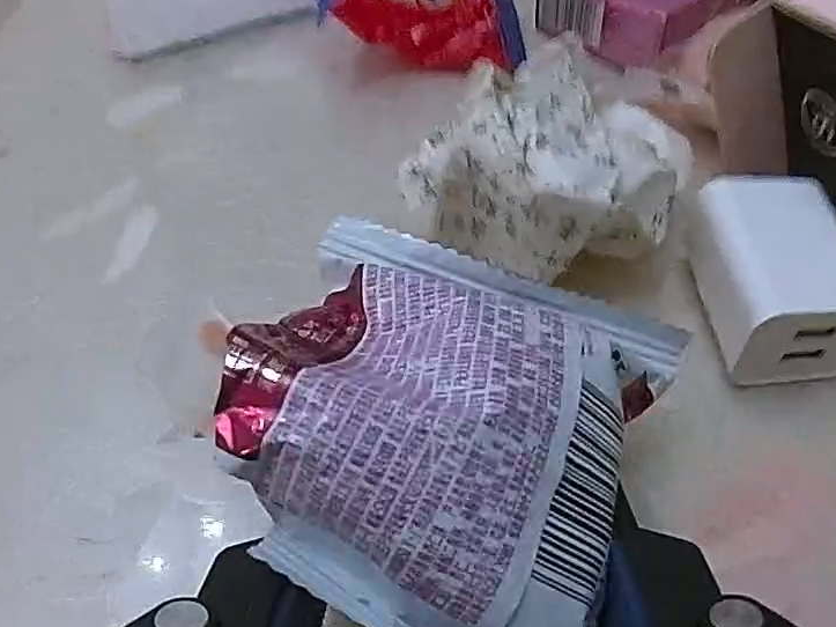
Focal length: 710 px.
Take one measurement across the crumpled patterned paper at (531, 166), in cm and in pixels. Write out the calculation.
Physical size ≈ 5.4 cm
Edge pixels: (458, 108), (642, 254)
Size in the image = √((642 - 458)² + (254 - 108)²) = 235 px
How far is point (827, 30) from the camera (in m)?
0.144
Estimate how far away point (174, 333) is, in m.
0.165
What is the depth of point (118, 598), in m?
0.122
